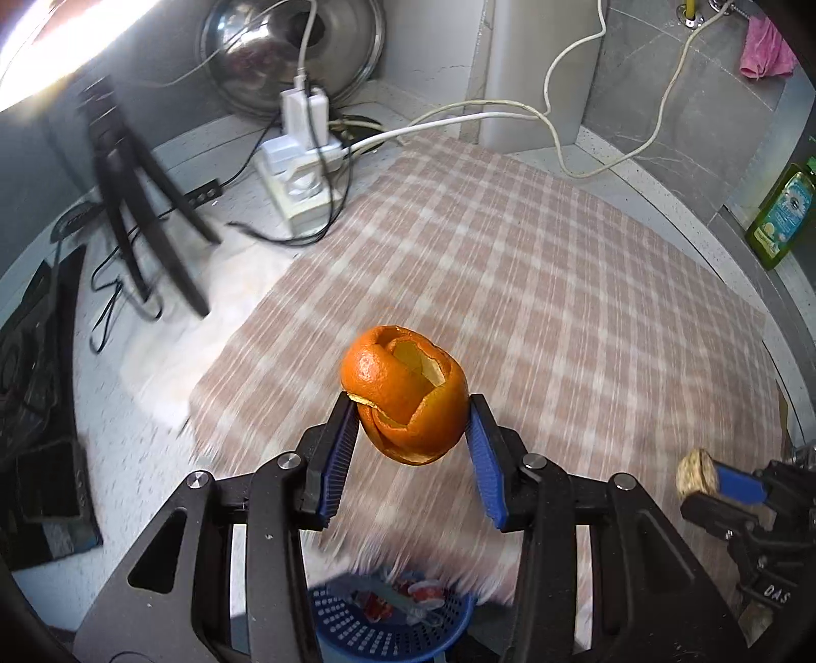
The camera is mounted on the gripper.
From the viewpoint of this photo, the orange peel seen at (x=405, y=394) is 10 cm away.
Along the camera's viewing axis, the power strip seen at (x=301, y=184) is 25 cm out.
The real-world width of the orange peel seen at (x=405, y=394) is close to 4 cm.
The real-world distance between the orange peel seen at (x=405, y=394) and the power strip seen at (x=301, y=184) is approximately 23 cm.
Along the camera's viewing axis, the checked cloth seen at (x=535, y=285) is 26 cm out.
